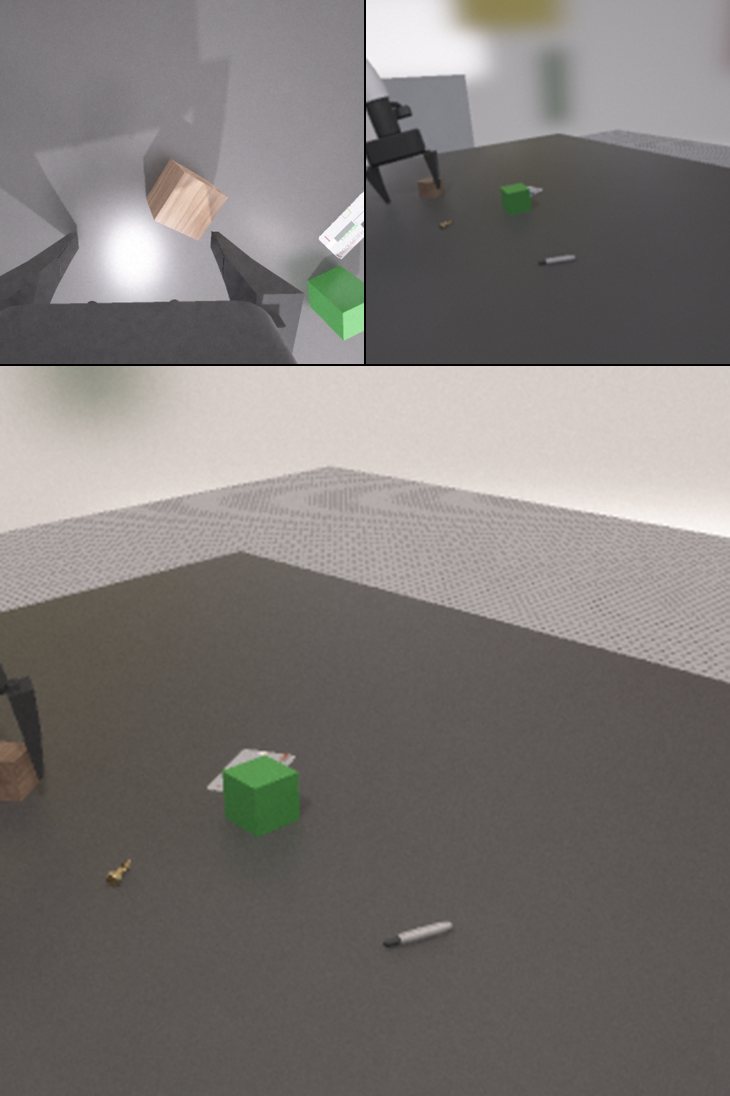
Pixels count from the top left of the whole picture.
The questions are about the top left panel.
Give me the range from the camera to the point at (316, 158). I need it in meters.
About 0.225 meters
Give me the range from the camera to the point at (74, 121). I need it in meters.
About 0.153 meters
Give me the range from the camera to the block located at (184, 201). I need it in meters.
About 0.155 meters
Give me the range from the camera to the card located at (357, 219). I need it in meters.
About 0.268 meters
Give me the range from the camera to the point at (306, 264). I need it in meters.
About 0.270 meters
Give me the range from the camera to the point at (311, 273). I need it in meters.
About 0.278 meters
